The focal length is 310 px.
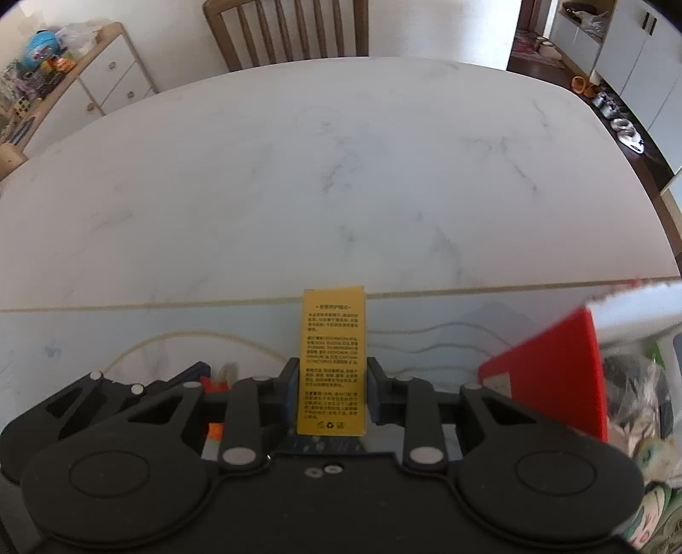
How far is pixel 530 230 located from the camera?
0.197 meters

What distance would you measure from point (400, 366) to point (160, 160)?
0.937 ft

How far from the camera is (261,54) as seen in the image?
74.0 centimetres

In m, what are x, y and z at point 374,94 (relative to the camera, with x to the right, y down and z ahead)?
(0.038, -0.189, 0.262)

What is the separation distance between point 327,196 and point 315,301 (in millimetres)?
103

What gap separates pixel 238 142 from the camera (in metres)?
0.254

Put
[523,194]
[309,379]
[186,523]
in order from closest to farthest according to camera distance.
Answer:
[186,523], [309,379], [523,194]

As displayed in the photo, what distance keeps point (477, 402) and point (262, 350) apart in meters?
0.137

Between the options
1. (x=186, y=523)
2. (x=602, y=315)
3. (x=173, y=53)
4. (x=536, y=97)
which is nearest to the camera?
(x=186, y=523)

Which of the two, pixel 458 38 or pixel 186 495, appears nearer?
pixel 186 495

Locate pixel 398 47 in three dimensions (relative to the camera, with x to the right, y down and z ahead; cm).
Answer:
(20.7, -78.9, 78.9)

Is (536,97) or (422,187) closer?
(422,187)

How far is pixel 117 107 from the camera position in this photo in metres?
0.662

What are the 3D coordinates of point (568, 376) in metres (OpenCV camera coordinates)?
(0.073, 0.027, 0.077)

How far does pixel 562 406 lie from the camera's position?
7.8cm

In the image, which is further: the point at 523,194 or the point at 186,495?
the point at 523,194

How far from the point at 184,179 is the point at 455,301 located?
0.239 m

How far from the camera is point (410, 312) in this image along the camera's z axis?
18.5cm

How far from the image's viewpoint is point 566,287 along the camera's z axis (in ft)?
0.587

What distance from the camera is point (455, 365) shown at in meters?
0.171

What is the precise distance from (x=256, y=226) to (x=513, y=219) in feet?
0.612

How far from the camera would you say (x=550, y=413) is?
0.086 meters

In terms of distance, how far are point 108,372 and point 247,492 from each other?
8.35 inches
